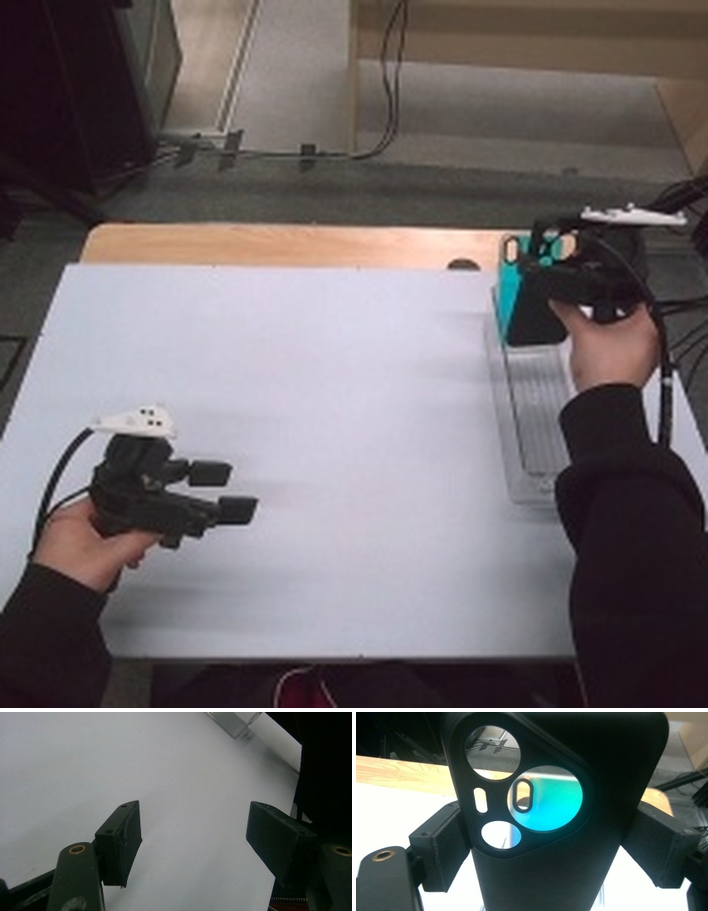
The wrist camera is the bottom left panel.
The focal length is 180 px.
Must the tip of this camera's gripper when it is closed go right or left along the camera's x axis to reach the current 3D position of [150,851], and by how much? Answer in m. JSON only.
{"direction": "left", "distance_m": 0.033}

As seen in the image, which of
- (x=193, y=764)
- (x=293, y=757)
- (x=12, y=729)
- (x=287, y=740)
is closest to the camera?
(x=12, y=729)

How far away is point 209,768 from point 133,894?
0.636ft

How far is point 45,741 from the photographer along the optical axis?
0.171 meters

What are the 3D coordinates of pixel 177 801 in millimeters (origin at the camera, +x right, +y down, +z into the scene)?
(2, -11, 205)

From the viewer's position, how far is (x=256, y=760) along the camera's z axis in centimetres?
33.1

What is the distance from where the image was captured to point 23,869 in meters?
0.119

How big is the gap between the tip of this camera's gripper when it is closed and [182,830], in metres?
0.077

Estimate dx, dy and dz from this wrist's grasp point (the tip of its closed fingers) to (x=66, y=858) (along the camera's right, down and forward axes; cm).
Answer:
(-5.0, 1.0, -4.8)

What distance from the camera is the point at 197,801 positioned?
0.218 m

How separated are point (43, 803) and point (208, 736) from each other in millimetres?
253

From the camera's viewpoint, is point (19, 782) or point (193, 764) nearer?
point (19, 782)

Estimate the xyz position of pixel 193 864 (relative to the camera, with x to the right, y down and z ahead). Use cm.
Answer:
(1.7, 5.2, 17.5)

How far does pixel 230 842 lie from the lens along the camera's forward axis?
210 millimetres

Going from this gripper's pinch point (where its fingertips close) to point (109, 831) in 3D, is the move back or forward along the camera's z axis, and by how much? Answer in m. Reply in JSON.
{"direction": "back", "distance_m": 0.040}

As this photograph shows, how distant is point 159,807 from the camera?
191 millimetres

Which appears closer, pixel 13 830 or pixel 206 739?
pixel 13 830

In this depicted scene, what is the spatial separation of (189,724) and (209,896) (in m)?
0.254

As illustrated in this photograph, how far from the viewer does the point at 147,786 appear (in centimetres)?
19.6

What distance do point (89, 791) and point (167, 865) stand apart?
3.90 inches

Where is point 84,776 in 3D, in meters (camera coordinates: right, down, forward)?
(-0.087, -0.033, 0.171)

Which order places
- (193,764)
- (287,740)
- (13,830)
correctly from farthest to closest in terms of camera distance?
(287,740)
(193,764)
(13,830)

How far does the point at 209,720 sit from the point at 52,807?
0.294 metres

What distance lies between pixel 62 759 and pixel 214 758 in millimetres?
201

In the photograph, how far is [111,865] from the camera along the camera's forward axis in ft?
0.240

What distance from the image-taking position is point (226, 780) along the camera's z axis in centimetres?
26.3

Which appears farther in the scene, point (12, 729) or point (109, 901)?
point (12, 729)
